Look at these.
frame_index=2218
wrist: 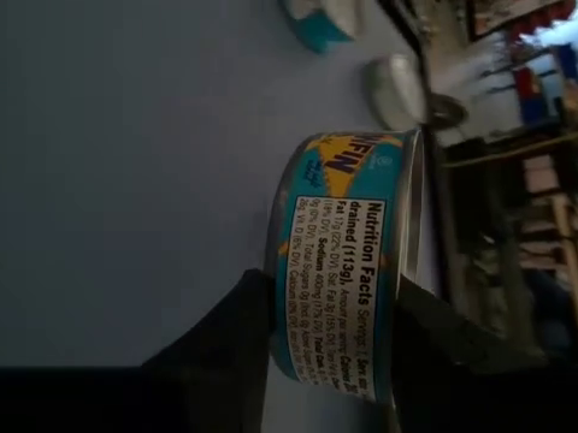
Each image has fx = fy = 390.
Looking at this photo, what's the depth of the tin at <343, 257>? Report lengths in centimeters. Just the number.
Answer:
9.1
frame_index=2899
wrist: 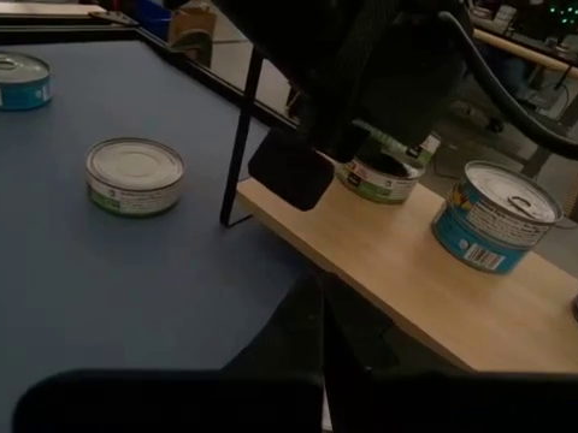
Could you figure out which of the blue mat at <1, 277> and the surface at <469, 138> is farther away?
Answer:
surface at <469, 138>
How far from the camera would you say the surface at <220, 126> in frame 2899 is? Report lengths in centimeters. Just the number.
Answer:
51.8
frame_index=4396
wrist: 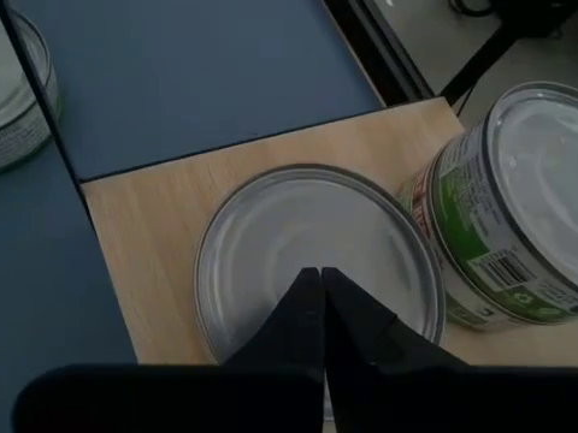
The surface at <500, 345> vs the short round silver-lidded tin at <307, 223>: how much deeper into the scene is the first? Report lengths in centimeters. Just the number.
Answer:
3.7
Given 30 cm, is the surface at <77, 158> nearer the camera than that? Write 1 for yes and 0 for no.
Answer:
1
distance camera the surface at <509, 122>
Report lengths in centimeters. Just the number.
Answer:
13.5
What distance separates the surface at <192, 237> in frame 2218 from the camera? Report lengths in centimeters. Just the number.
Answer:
20.0
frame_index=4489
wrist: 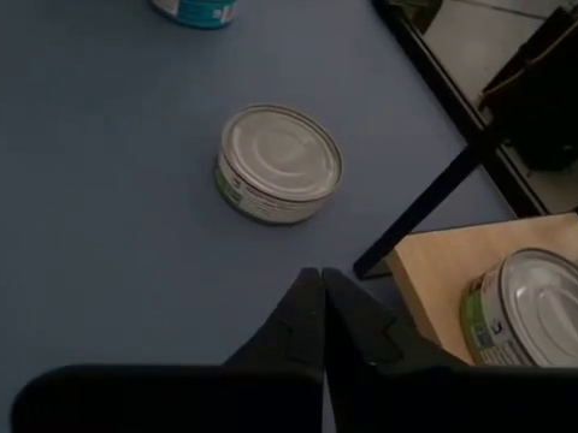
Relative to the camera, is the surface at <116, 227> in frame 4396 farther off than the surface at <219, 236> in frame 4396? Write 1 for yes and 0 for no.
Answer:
1
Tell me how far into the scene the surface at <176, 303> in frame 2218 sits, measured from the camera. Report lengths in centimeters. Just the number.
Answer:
18.3
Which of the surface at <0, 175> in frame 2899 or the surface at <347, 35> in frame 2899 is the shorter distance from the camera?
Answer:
surface at <347, 35> in frame 2899
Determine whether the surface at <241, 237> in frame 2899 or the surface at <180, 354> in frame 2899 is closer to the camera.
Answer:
surface at <180, 354> in frame 2899
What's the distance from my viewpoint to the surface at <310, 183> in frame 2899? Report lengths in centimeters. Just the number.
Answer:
27.6
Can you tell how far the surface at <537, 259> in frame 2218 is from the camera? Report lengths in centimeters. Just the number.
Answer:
244.4
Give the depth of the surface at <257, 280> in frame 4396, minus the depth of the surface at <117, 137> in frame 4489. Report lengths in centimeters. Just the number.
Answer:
-13.9
